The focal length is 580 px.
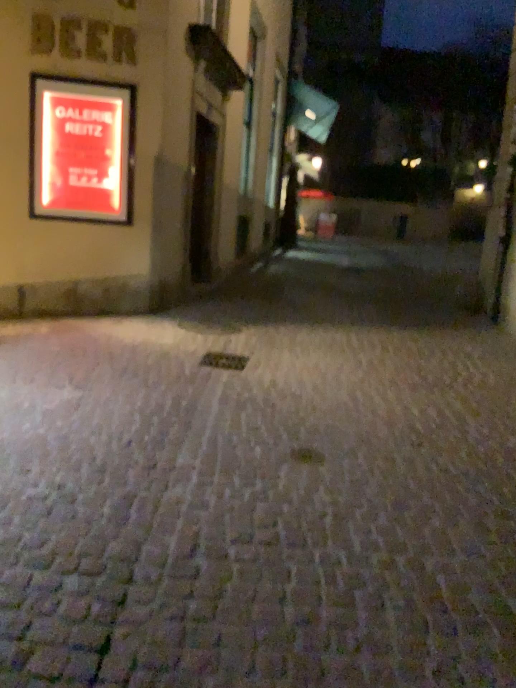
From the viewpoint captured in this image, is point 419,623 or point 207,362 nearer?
point 419,623

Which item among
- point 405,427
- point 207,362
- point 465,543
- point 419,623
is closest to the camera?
point 419,623

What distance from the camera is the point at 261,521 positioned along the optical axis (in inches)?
96.0

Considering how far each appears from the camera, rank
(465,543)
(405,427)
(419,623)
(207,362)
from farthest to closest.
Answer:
(207,362) > (405,427) > (465,543) > (419,623)

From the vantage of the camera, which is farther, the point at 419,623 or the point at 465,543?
the point at 465,543

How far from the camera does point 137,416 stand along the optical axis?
3.49 m

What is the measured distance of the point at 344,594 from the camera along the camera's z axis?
2.01 metres

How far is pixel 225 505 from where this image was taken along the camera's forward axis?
8.38 feet

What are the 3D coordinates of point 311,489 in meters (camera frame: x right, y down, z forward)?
(0.26, 0.72, 2.75)

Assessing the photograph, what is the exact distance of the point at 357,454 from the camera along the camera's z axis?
3188 millimetres

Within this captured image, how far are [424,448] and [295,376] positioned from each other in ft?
4.85

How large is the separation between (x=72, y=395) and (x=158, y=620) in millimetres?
2124

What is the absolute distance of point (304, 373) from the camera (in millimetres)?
4680

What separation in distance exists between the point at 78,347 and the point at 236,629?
11.2 feet

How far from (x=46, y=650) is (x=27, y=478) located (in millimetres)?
1040

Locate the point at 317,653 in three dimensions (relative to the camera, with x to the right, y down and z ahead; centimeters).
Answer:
(18, 95, 174)

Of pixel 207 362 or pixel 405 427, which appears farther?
pixel 207 362

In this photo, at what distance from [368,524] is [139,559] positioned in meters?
0.97

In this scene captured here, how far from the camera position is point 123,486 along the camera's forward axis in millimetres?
2627

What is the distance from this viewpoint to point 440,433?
357 centimetres

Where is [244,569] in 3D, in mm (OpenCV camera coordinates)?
(-45, 851, 2111)

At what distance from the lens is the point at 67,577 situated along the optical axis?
1977 mm

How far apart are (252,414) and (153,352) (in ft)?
4.94
